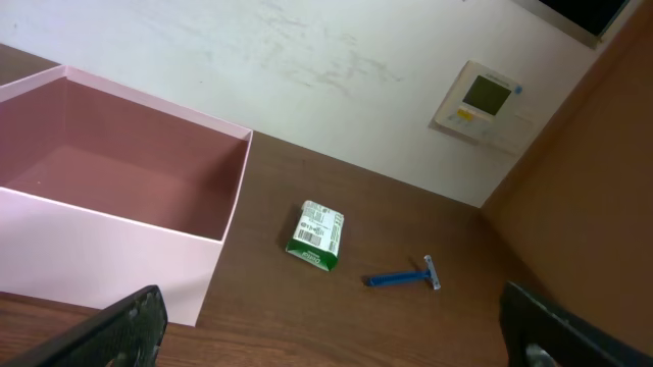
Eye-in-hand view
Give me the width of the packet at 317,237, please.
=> I'd estimate 54 mm.
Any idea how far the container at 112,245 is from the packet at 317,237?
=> 207 mm or so.
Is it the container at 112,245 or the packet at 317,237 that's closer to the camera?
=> Pretty sure it's the container.
